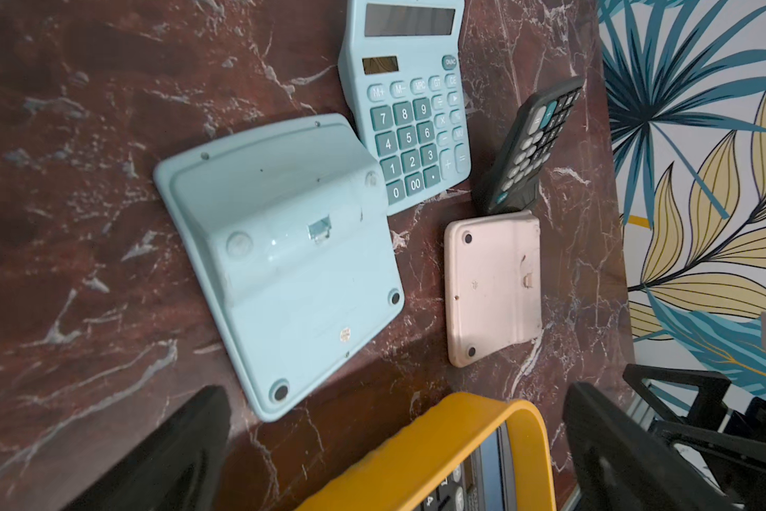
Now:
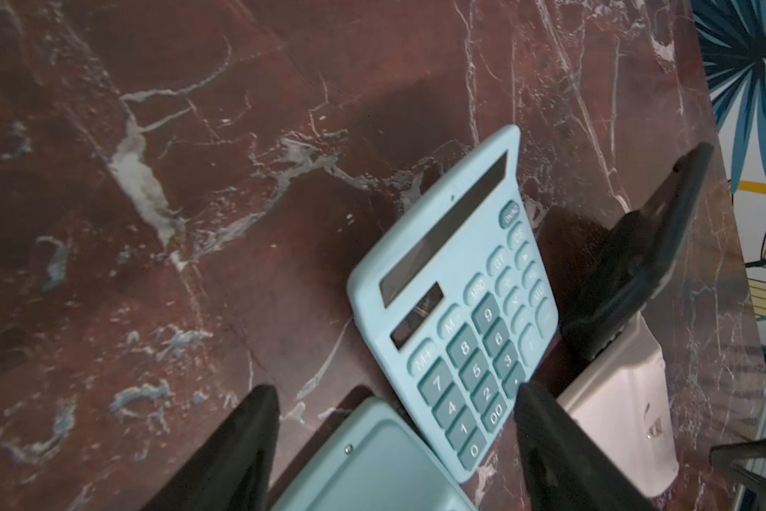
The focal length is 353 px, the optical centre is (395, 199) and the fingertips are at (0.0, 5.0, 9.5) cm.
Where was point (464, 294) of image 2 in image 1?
[411, 82]
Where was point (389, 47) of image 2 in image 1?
out of view
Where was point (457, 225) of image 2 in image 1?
[416, 32]
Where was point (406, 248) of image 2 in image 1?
[387, 1]
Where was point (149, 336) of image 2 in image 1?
out of view
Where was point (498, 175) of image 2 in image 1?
[447, 26]
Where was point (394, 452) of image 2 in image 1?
[344, 139]
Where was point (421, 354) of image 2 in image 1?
[378, 89]
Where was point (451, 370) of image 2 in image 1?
[393, 122]
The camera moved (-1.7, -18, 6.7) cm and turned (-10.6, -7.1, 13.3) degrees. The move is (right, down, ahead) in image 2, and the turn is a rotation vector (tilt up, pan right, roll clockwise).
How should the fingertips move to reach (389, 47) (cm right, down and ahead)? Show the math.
Same point in image 1: out of view, so can't triangulate
Estimated depth ≈ 19.4 cm
Right of the camera ≈ -0.4 cm
Down from the camera ≈ -7.8 cm
From the fingertips = (right, down, depth) - fingertips = (-0.4, -7.8, 19.4) - (0.0, 5.0, 9.5) = (-0.4, -12.8, 9.9) cm
Would the fingertips close on that exact spot? no
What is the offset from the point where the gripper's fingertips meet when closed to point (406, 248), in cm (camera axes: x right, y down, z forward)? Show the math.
Same point in image 1: (387, 1)
Lens distortion: small, but non-square pixels can throw off triangulation
Estimated depth ≈ 14.2 cm
Right of the camera = (x - centre x) × depth / focal length = (406 - 395) × 14.2 / 353 = 0.4 cm
Down from the camera = (y - centre y) × depth / focal length = (248 - 199) × 14.2 / 353 = 2.0 cm
From the fingertips = (right, down, depth) - fingertips = (0.4, 2.0, 14.2) - (0.0, 5.0, 9.5) = (0.4, -3.0, 4.7) cm
Would the fingertips close on that exact spot? no
